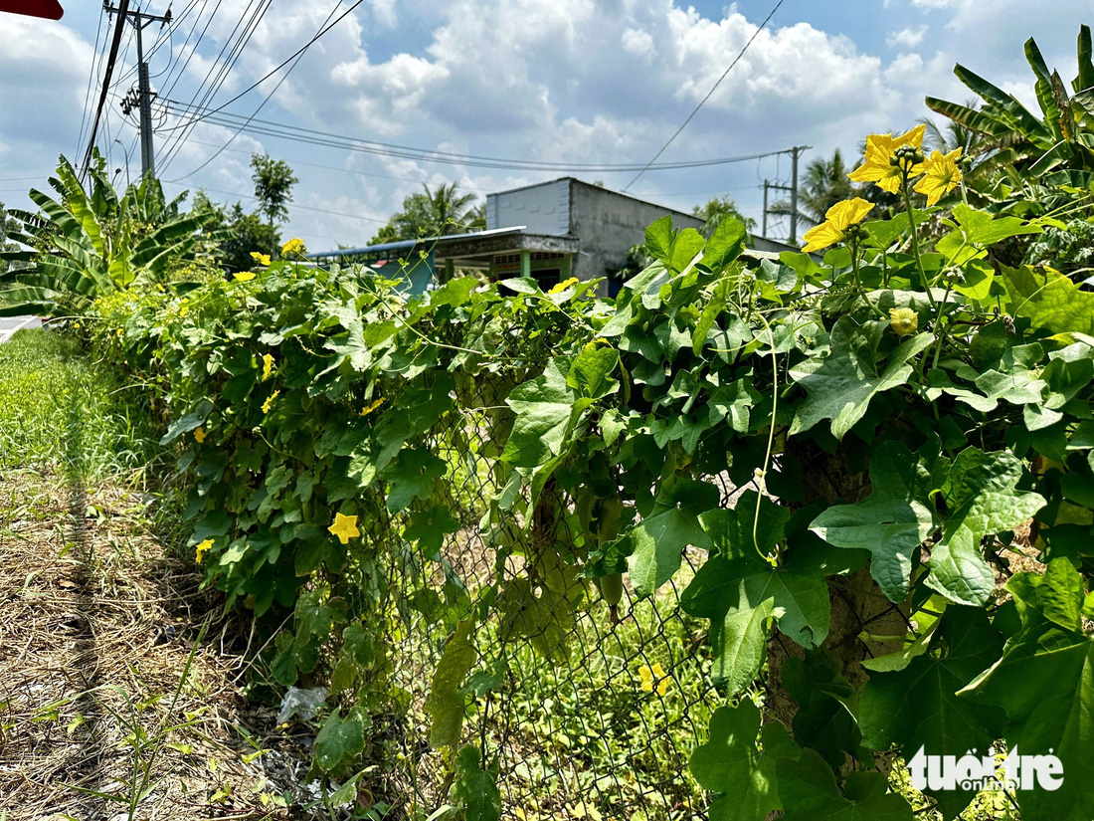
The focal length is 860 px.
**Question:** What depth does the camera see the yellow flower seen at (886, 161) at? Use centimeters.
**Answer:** 80.3 cm

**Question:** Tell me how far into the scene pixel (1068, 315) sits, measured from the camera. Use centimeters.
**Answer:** 79.8 cm

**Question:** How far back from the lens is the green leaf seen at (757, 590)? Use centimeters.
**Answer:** 80.4 cm

